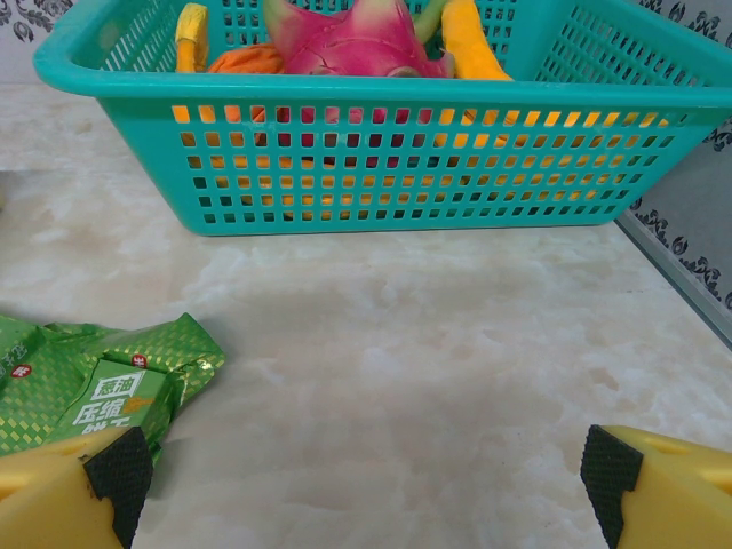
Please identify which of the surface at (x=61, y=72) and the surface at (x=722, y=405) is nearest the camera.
The surface at (x=61, y=72).
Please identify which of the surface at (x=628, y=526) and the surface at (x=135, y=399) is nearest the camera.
The surface at (x=628, y=526).
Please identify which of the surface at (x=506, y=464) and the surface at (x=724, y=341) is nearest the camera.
The surface at (x=506, y=464).
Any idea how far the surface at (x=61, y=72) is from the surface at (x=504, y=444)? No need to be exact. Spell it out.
Two hundred twenty-six millimetres.
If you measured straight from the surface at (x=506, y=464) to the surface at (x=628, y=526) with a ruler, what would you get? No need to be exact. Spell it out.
One hundred six millimetres.
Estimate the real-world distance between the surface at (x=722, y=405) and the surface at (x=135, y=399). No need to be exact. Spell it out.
Two hundred fifty-seven millimetres.
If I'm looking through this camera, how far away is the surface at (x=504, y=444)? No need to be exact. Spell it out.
One hundred eighty-seven millimetres.
